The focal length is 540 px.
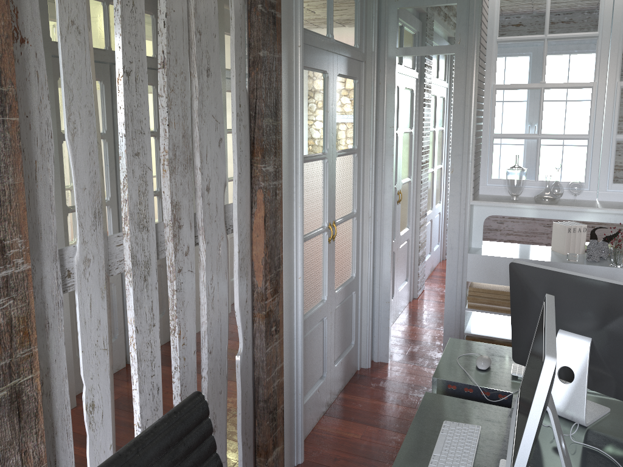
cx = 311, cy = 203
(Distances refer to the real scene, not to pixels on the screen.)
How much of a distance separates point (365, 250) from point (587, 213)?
55.7 inches

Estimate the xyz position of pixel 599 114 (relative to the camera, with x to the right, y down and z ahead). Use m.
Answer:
(1.82, -0.56, 3.40)

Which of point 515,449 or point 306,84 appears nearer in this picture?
point 515,449

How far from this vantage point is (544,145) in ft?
11.7

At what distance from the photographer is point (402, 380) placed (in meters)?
3.59

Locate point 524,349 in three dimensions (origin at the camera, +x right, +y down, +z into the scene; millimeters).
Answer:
(790, 543, 1997)

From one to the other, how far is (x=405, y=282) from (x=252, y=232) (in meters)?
2.98

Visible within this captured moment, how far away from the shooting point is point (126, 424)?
10.1ft

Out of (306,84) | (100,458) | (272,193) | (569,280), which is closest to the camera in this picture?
(100,458)

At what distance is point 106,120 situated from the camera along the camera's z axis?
348 centimetres

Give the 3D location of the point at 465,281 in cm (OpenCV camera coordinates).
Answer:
(102, 51, 355)

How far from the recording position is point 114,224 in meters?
3.60

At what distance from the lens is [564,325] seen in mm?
1831

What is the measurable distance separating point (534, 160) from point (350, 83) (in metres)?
1.38

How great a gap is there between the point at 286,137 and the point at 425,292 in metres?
3.51

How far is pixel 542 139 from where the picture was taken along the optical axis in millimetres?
3560

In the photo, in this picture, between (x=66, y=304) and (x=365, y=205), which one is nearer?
(x=66, y=304)

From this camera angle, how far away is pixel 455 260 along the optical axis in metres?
3.55

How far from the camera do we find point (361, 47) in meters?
3.39

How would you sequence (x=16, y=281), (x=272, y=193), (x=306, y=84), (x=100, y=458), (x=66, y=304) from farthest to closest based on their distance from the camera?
1. (x=66, y=304)
2. (x=306, y=84)
3. (x=272, y=193)
4. (x=100, y=458)
5. (x=16, y=281)

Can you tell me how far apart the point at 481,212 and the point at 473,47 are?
3.54ft

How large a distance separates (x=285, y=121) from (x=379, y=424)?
6.05ft

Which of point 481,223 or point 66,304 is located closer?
point 66,304
